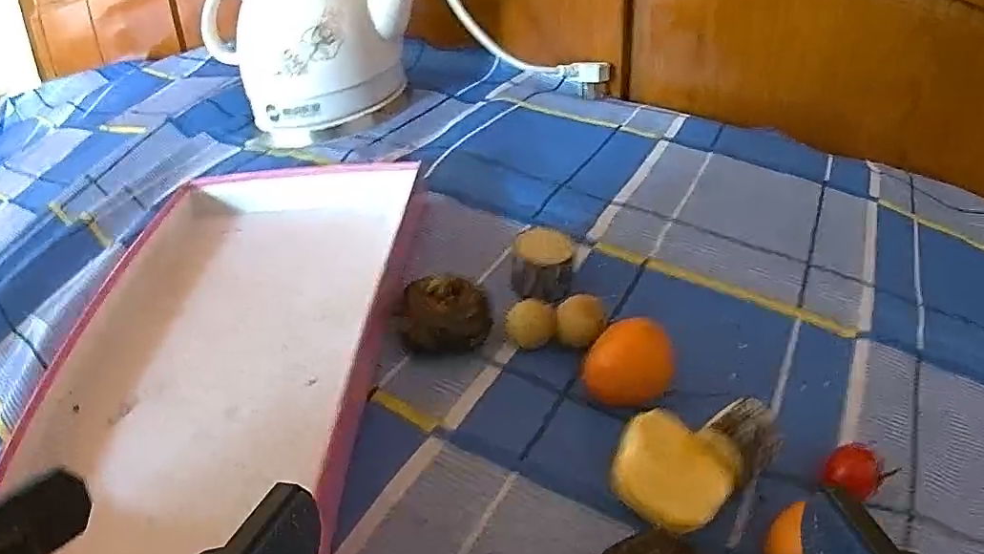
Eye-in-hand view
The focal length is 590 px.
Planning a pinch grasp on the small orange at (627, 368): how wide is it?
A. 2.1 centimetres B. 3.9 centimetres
B
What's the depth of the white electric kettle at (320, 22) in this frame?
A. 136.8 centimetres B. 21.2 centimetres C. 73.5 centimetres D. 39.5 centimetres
D
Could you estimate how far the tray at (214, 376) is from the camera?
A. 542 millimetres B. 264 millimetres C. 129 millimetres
B
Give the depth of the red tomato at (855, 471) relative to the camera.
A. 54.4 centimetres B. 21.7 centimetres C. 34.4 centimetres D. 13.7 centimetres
B
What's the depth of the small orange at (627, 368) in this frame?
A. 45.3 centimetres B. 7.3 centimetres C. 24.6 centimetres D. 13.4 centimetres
C
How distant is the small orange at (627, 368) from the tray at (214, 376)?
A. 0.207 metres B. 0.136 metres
A
